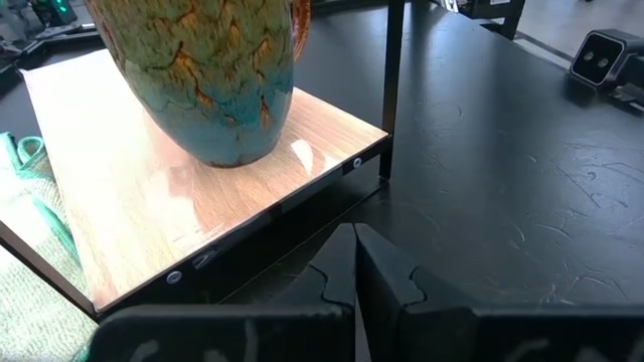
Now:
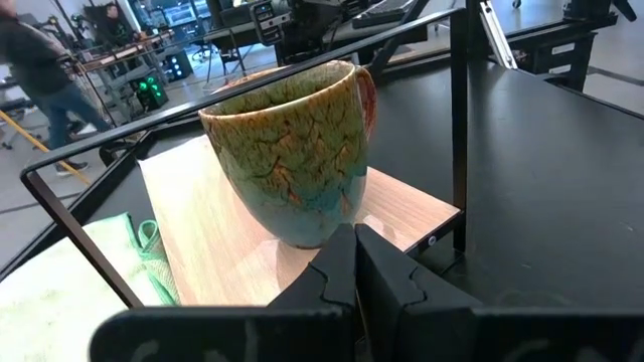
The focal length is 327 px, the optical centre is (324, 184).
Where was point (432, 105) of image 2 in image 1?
[370, 40]
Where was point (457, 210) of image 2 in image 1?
[384, 134]
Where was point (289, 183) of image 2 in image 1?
[196, 80]
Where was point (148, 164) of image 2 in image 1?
[34, 75]
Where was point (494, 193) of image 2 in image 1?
[423, 126]
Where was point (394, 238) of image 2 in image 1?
[319, 158]
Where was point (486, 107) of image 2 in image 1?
[424, 45]
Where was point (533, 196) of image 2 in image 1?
[458, 130]
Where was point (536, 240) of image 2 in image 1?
[456, 169]
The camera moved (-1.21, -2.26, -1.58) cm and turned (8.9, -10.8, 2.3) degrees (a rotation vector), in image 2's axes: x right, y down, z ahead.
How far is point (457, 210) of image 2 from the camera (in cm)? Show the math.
In image 1: (384, 134)
Lens distortion: small
With the camera's turn undone = (384, 134) rotated by (-8.9, 10.8, -2.3) degrees = (449, 180)
Shift in y = 180 − 210 = -30 px
Pixels from centre = 180 − 184 = -4 px
Depth = (focal length × move down − pixels from centre × move ahead) ÷ shift = (327 × (-2.26) − (-4) × (-1.58)) ÷ (-30) = (-739.02 − 6.32) ÷ (-30) = -745.34 ÷ (-30) = 24.8 cm
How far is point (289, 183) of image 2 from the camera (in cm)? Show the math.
In image 1: (196, 80)
Lens distortion: small
With the camera's turn undone = (196, 80) rotated by (-8.9, 10.8, -2.3) degrees = (263, 141)
Shift in y = 141 − 183 = -42 px
Pixels from centre = 141 − 184 = -43 px
Depth = (focal length × move down − pixels from centre × move ahead) ÷ shift = (327 × (-2.26) − (-43) × (-1.58)) ÷ (-42) = (-739.02 − 67.94) ÷ (-42) = -806.96 ÷ (-42) = 19.2 cm
